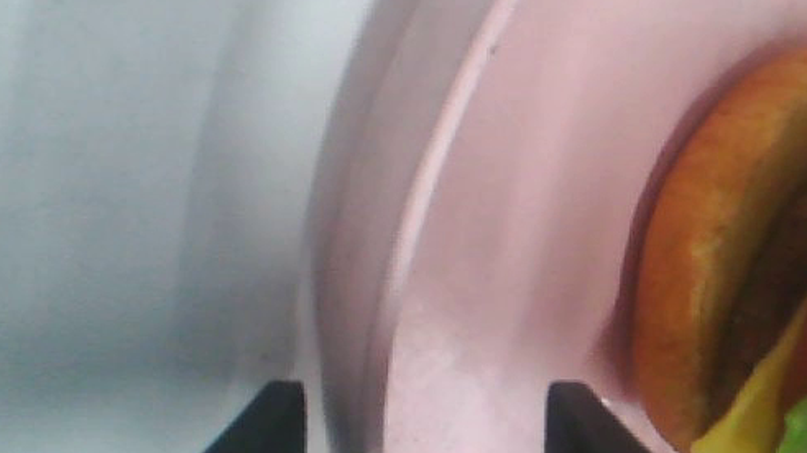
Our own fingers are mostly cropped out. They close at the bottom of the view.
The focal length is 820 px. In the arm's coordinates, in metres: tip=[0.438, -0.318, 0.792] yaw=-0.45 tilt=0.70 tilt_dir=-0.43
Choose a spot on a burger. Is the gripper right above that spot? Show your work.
Burger: pixel (799, 340)
Going straight down, the gripper lands at: (346, 382)
Gap right in the picture ~ 0.069 m
Gap up in the picture ~ 0.002 m
Picture right, in the arm's axes = (cos(yaw), sin(yaw)) = (cos(-0.45), sin(-0.45)) = (0.900, -0.435)
Picture up, in the arm's axes = (-sin(yaw), cos(yaw)) = (0.435, 0.900)
Move = gap right * picture right + gap up * picture up = 0.069 * (0.900, -0.435) + 0.002 * (0.435, 0.900) = (0.063, -0.028) m
New position = tip + move = (0.438, -0.318) + (0.063, -0.028) = (0.501, -0.346) m
Distance to move = sqrt(0.063**2 + (-0.028)**2) = 0.069 m
Lined up (within 0.02 m)? 0.069 >= 0.02, so no
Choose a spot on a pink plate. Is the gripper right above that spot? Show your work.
Pink plate: pixel (561, 192)
Going straight down, the gripper lands at: (346, 382)
Gap right in the picture ~ 0.055 m
Gap up in the picture ~ 0.022 m
Picture right, in the arm's axes = (cos(yaw), sin(yaw)) = (cos(-0.45), sin(-0.45)) = (0.900, -0.435)
Picture up, in the arm's axes = (-sin(yaw), cos(yaw)) = (0.435, 0.900)
Move = gap right * picture right + gap up * picture up = 0.055 * (0.900, -0.435) + 0.022 * (0.435, 0.900) = (0.059, -0.004) m
New position = tip + move = (0.438, -0.318) + (0.059, -0.004) = (0.497, -0.322) m
Distance to move = sqrt(0.059**2 + (-0.004)**2) = 0.059 m
Lined up (within 0.02 m)? 0.059 >= 0.02, so no
